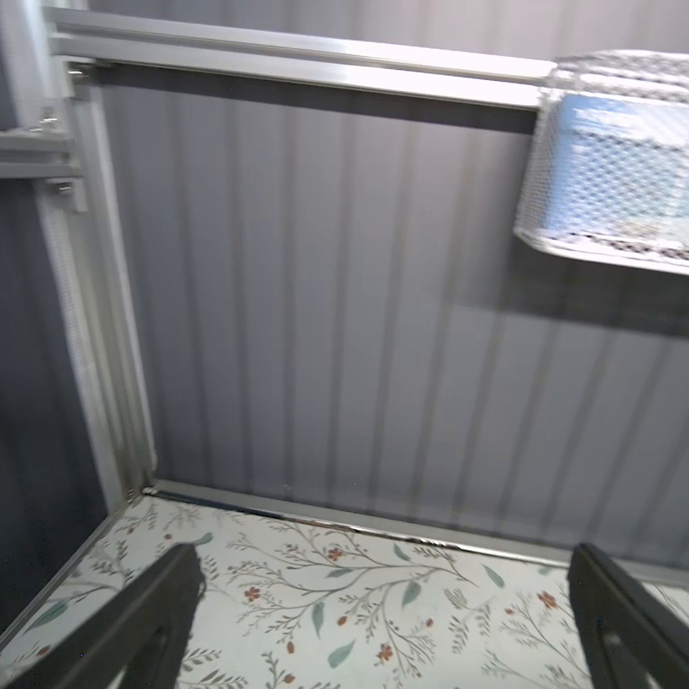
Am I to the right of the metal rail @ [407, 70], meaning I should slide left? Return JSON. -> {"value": false}
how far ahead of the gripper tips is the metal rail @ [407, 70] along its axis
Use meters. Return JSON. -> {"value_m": 0.311}
